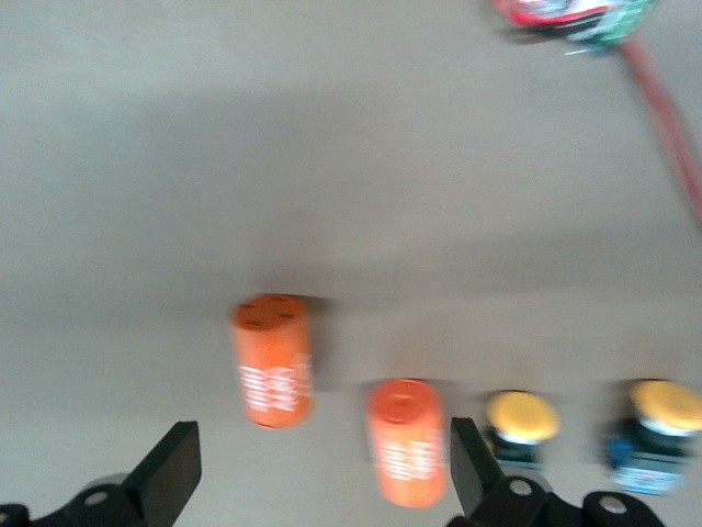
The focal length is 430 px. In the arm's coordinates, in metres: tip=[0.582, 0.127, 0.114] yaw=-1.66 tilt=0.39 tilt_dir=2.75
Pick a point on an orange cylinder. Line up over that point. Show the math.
Orange cylinder: pixel (269, 324)
Where the gripper would land: (360, 279)
Gap right in the picture ≈ -0.052 m
Gap up in the picture ≈ -0.015 m
Picture right, in the arm's axes = (cos(yaw), sin(yaw)) = (cos(-1.66), sin(-1.66)) = (-0.089, -0.996)
Picture up, in the arm's axes = (-sin(yaw), cos(yaw)) = (0.996, -0.089)
Move = gap right × picture right + gap up × picture up = -0.052 × (-0.089, -0.996) + (-0.015) × (0.996, -0.089) = (-0.010, 0.053) m
New position = tip + move = (0.582, 0.127) + (-0.010, 0.053) = (0.572, 0.180) m
Length of the move = √((-0.010)² + 0.053²) = 0.054 m
Already lined up (within 0.02 m)? 0.054 ≥ 0.02, so no
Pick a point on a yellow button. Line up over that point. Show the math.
Yellow button: pixel (669, 403)
Where the gripper would land: (360, 279)
Gap right in the picture ≈ 0.198 m
Gap up in the picture ≈ -0.072 m
Picture right, in the arm's axes = (cos(yaw), sin(yaw)) = (cos(-1.66), sin(-1.66)) = (-0.089, -0.996)
Picture up, in the arm's axes = (-sin(yaw), cos(yaw)) = (0.996, -0.089)
Move = gap right × picture right + gap up × picture up = 0.198 × (-0.089, -0.996) + (-0.072) × (0.996, -0.089) = (-0.089, -0.191) m
New position = tip + move = (0.582, 0.127) + (-0.089, -0.191) = (0.493, -0.064) m
Length of the move = √((-0.089)² + (-0.191)²) = 0.211 m
Already lined up (within 0.02 m)? 0.211 ≥ 0.02, so no
